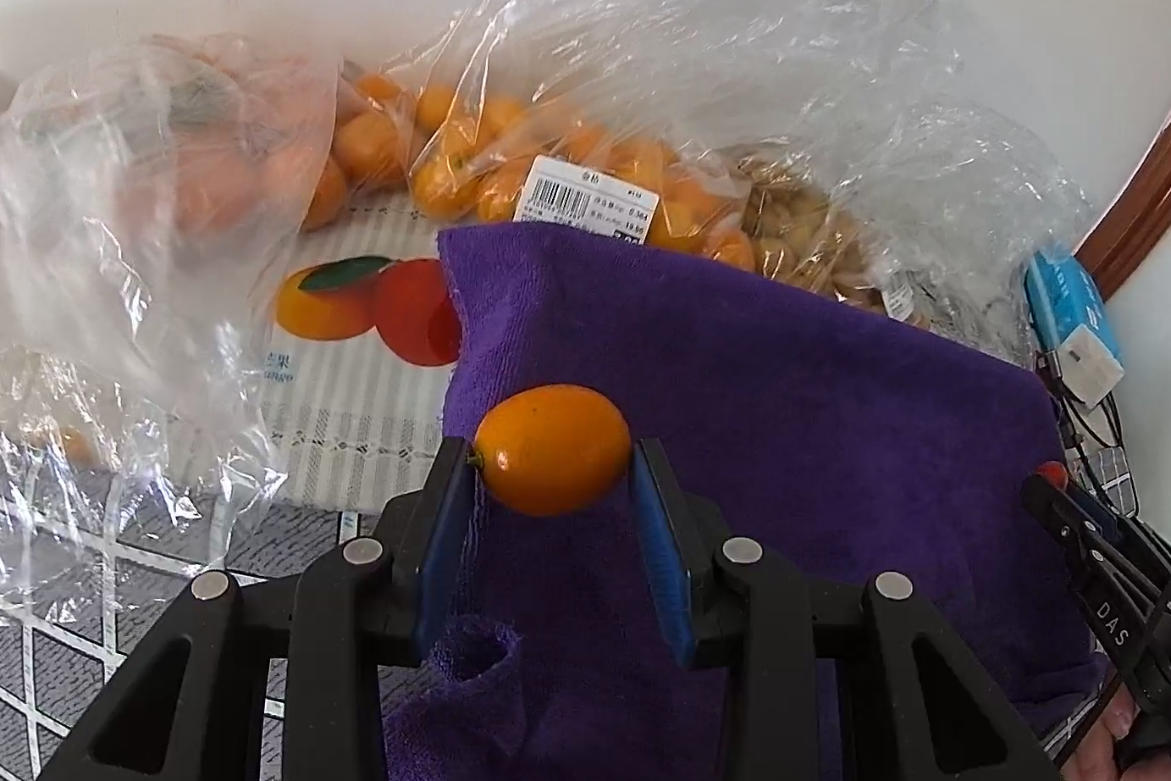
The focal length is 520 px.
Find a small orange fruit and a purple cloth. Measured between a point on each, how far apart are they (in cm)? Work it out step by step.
Small orange fruit: pixel (556, 448), depth ~ 10.7 cm
Purple cloth: pixel (853, 440), depth ~ 20.2 cm
Gap across the image ~ 13.8 cm
Depth gap = 20.2 - 10.7 = 9.5 cm
Straight-line distance = sqrt(gap across the image**2 + depth gap**2) = sqrt(13.8**2 + 9.5**2) = 16.8 cm
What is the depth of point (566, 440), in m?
0.108
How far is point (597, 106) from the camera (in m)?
0.225
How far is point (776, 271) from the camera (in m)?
0.238
